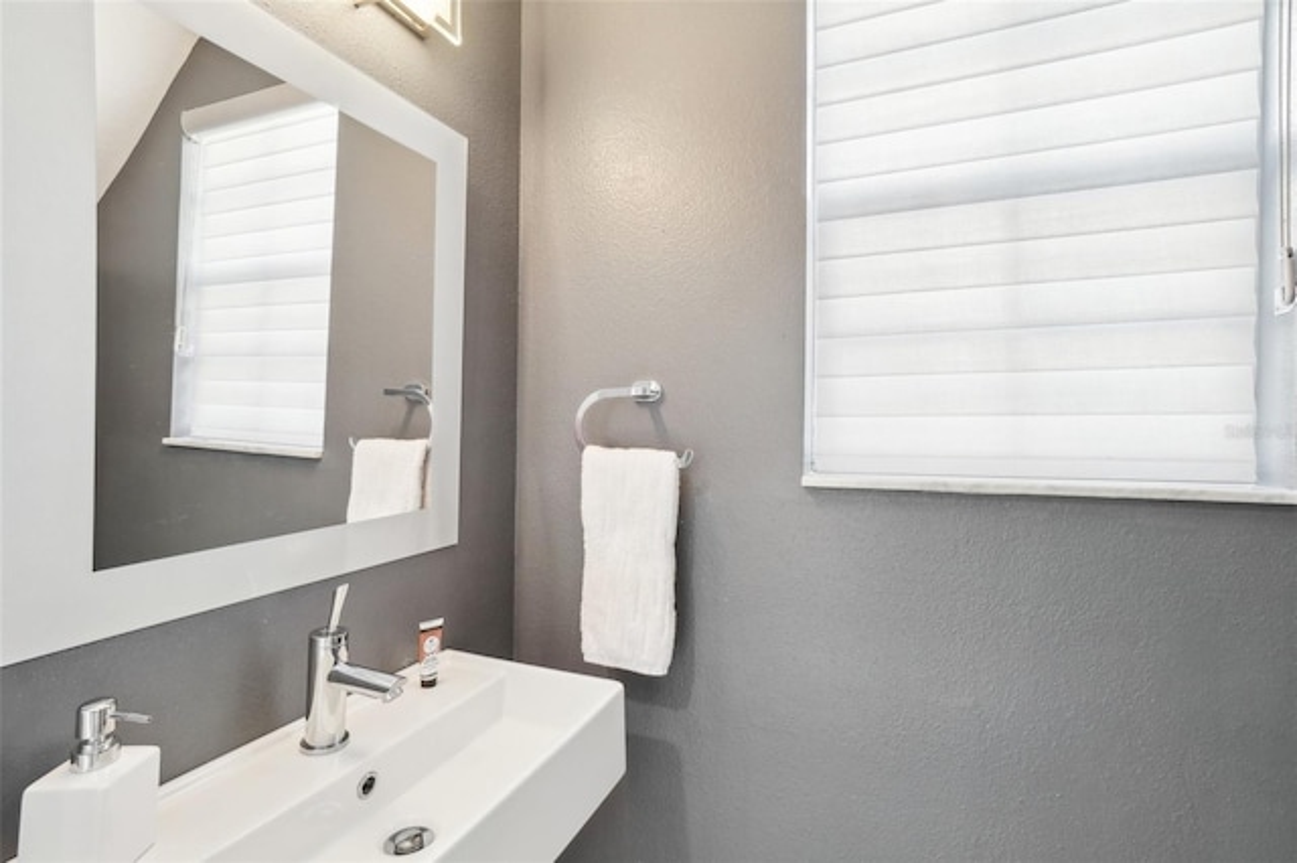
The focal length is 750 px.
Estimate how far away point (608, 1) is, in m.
1.25
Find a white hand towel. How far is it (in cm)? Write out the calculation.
Position in the image: (629, 558)
Opposite edges: (629, 450), (629, 669)
Apparent size = 669 - 450 = 219 px
Physical size ≈ 33.7 cm
Depth = focal length × physical size / apparent size = 750 × 33.7 / 219 = 115.4 cm
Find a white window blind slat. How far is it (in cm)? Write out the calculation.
Position in the image: (1036, 394)
Opposite edges: (821, 398), (1251, 385)
Apparent size = √((1251 - 821)² + (398 - 385)²) = 430 px
Physical size ≈ 59.5 cm
Depth = focal length × physical size / apparent size = 750 × 59.5 / 430 = 103.8 cm
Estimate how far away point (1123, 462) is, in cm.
100.0
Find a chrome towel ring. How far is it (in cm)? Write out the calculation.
Position in the image: (625, 394)
Opposite edges: (582, 402), (692, 450)
Apparent size = √((692 - 582)² + (450 - 402)²) = 120 px
Physical size ≈ 19.1 cm
Depth = focal length × physical size / apparent size = 750 × 19.1 / 120 = 119.4 cm
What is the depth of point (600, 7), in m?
1.26
